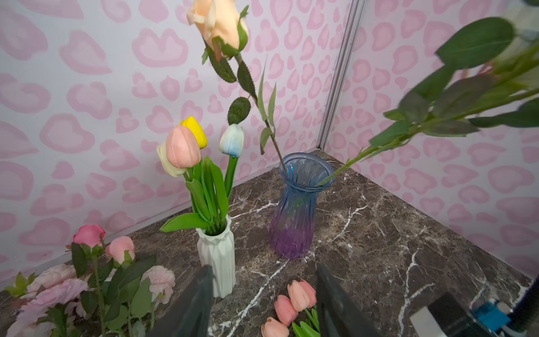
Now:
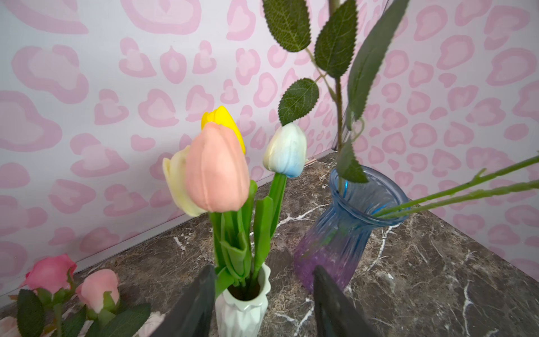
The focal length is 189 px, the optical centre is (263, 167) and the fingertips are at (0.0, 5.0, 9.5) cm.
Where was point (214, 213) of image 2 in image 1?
[184, 171]
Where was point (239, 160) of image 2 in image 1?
[190, 142]
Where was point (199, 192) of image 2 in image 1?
[171, 156]
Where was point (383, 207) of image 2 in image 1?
[319, 178]
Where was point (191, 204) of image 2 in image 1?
[170, 166]
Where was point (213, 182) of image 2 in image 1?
[177, 151]
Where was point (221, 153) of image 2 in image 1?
[180, 138]
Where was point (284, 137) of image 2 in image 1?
[228, 132]
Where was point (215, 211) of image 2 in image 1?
[180, 167]
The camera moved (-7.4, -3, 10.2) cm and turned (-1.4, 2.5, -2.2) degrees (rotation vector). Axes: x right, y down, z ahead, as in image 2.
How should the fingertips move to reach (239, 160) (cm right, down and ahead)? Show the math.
Same point in image 1: (190, 142)
Lens distortion: small
With the camera's turn undone = (190, 142) rotated by (1.4, -2.5, 2.2) degrees = (181, 134)
Shift in x = 181 - 239 = -58 px
Pixels from centre = 181 - 263 = -82 px
Depth = (focal length × move right - pixels from centre × move ahead) / shift = (189 × (-7.4) - (-82) × 10.2) / (-58) = (-1398.6 - (-836.4)) / (-58) = -562.2 / (-58) = 9.7 cm
Right of the camera = (x - centre x) × depth / focal length = (239 - 263) × 9.7 / 189 = -1.2 cm
Down from the camera = (y - centre y) × depth / focal length = (160 - 167) × 9.7 / 189 = -0.4 cm
Offset = (right, down, depth) - fingertips = (-1.2, -0.4, 9.7) - (0.0, 5.0, 9.5) = (-1.2, -5.4, 0.2) cm
Between the fingers? no
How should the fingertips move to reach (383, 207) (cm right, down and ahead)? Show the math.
Same point in image 1: (319, 178)
Lens distortion: small
With the camera's turn undone = (319, 178) rotated by (1.4, -2.5, 2.2) degrees = (310, 175)
Shift in x = 310 - 383 = -73 px
Pixels from centre = 310 - 263 = 47 px
Depth = (focal length × move right - pixels from centre × move ahead) / shift = (189 × (-7.4) - 47 × 10.2) / (-73) = (-1398.6 - 479.4) / (-73) = -1878 / (-73) = 25.7 cm
Right of the camera ≈ 16.4 cm
Down from the camera ≈ 5.1 cm
Offset = (right, down, depth) - fingertips = (16.4, 5.1, 25.7) - (0.0, 5.0, 9.5) = (16.4, 0.1, 16.2) cm
Between the fingers? no
